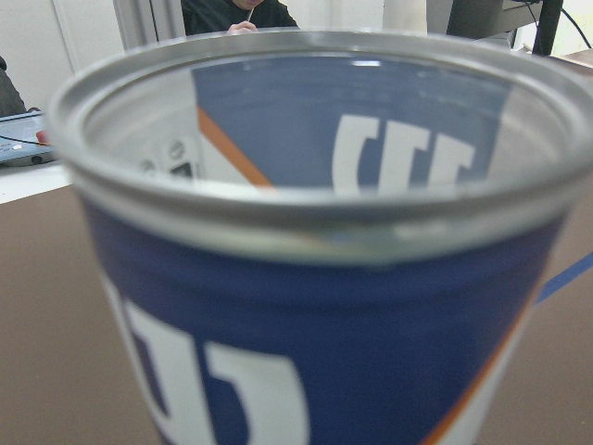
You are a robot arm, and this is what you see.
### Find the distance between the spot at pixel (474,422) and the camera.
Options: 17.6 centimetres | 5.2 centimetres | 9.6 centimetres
17.6 centimetres

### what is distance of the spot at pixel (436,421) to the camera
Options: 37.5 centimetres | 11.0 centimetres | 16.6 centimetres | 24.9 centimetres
16.6 centimetres

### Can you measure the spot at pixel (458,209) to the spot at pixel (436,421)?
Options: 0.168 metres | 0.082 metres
0.082 metres

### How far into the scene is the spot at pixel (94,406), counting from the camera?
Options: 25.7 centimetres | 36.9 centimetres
25.7 centimetres

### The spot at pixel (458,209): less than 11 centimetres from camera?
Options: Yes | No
No

